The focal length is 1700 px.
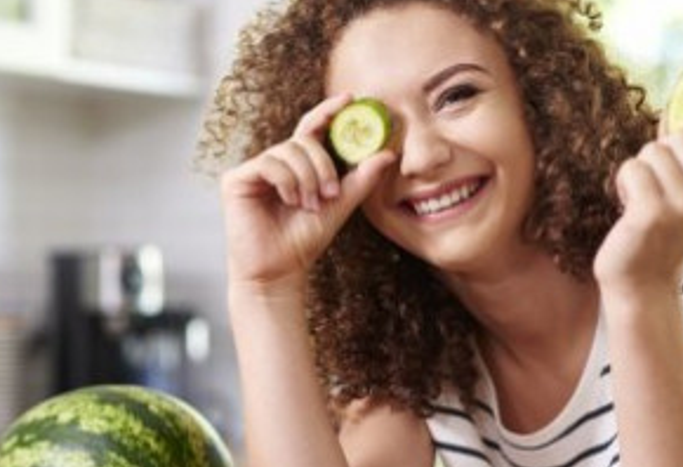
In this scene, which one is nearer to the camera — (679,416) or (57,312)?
(679,416)

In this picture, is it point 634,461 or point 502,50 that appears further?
point 502,50

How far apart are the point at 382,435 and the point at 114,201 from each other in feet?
8.50

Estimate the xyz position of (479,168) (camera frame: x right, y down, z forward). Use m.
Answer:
(0.14, -0.07, 1.77)

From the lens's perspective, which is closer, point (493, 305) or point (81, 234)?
point (493, 305)

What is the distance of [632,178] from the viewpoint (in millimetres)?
1254

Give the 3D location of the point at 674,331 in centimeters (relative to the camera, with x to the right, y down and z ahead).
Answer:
(26, 8, 133)

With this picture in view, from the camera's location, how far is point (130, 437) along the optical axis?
1754 mm

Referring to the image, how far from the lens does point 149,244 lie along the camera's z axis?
4388 mm

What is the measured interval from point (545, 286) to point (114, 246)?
105 inches

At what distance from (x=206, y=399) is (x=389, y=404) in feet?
7.58

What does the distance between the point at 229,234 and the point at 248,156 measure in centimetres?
26

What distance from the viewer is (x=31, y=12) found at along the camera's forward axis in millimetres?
3744

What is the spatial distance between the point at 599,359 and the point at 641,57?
2.09m

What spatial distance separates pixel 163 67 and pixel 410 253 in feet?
7.03

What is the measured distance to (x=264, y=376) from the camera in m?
1.78

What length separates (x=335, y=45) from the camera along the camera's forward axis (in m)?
1.89

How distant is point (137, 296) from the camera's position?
3875mm

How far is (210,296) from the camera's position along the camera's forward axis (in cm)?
428

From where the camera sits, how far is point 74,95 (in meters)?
4.34

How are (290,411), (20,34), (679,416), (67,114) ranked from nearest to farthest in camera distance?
(679,416)
(290,411)
(20,34)
(67,114)

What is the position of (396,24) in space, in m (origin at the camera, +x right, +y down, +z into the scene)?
(0.06, -0.22, 1.83)

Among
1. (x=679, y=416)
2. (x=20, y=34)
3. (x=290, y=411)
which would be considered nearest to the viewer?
(x=679, y=416)
